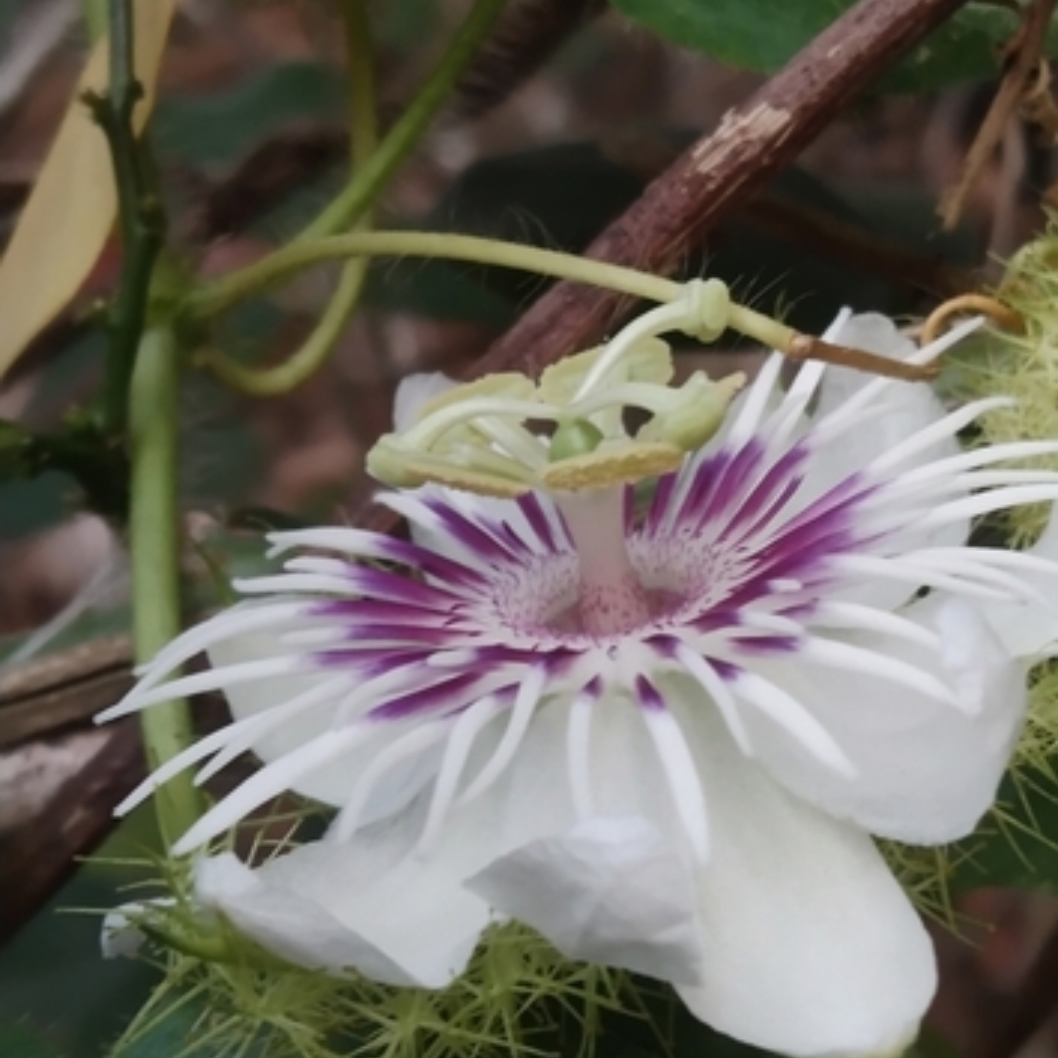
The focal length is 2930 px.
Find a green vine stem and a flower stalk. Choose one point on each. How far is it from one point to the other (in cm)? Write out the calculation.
Green vine stem: at (506, 258), depth ≈ 12.3 cm
Flower stalk: at (159, 560), depth ≈ 13.4 cm
Difference in the image plane ≈ 2.1 cm
Depth difference = 13.4 - 12.3 = 1.1 cm
Total distance = √(difference in the image plane² + depth difference²) = √(2.1² + 1.1²) = 2.4 cm
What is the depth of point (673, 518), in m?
0.13
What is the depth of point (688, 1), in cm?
14.8
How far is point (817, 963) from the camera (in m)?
0.11
